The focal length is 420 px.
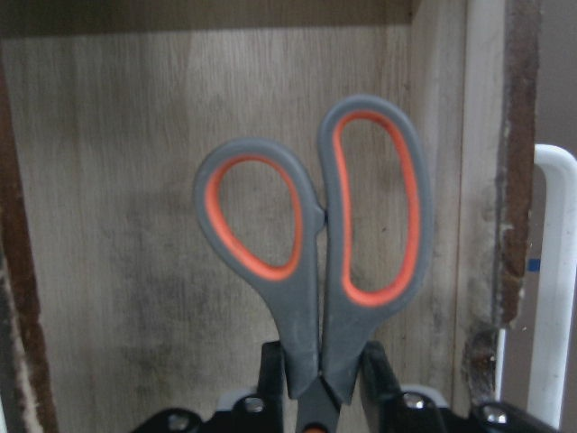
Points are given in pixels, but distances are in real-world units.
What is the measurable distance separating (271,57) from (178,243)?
96 millimetres

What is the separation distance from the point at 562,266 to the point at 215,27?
0.175 metres

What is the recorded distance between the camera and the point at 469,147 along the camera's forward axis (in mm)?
148

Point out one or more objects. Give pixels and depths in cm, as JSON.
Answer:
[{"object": "drawer", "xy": [108, 135], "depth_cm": 19.4}]

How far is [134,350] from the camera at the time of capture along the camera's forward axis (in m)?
0.210

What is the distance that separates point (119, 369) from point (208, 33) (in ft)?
0.553

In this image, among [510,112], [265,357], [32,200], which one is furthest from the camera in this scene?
[32,200]

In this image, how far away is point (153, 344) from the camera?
0.687ft

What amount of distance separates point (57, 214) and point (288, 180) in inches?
4.98

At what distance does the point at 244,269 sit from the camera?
0.141 m

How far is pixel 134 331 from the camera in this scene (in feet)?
0.684

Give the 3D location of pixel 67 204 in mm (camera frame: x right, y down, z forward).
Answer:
(-106, -6, 199)

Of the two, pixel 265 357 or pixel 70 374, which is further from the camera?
pixel 70 374

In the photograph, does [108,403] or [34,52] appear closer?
[34,52]

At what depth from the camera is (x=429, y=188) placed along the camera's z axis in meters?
0.141

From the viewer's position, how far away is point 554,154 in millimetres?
154

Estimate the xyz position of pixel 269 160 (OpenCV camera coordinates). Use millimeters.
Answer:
(-7, -19, 140)

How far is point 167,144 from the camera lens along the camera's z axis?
0.194 metres
